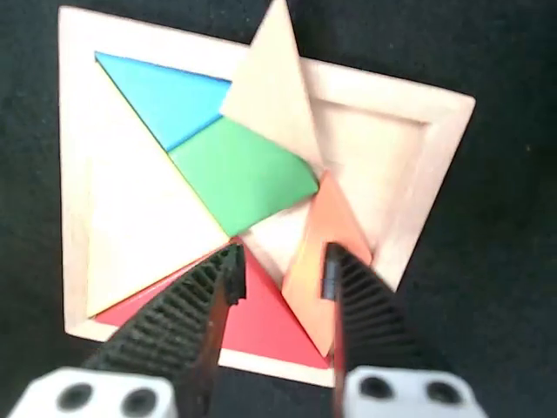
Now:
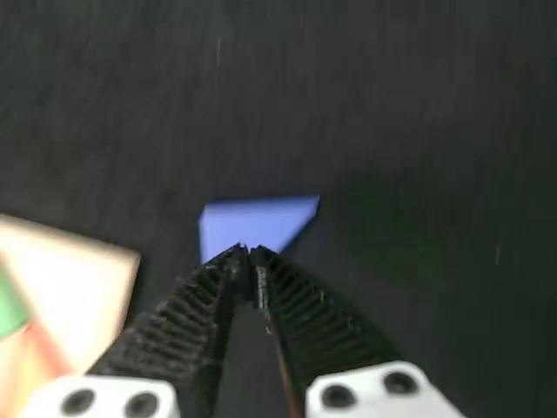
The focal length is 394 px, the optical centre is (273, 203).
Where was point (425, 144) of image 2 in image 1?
out of view
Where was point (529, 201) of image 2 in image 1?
out of view
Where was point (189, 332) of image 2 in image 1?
on the gripper
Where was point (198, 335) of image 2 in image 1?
on the gripper
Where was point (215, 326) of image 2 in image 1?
on the gripper
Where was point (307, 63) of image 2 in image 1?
out of view
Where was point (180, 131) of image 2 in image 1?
out of view
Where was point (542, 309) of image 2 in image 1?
out of view
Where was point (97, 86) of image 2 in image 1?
out of view
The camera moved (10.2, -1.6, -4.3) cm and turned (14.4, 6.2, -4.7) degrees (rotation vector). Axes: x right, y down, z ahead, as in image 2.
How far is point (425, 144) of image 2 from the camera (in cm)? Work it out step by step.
In image 1: out of view, so can't triangulate
Depth by eye ≈ 16.8 cm
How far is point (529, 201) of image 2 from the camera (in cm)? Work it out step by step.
In image 1: out of view, so can't triangulate
Depth by eye ≈ 17.3 cm
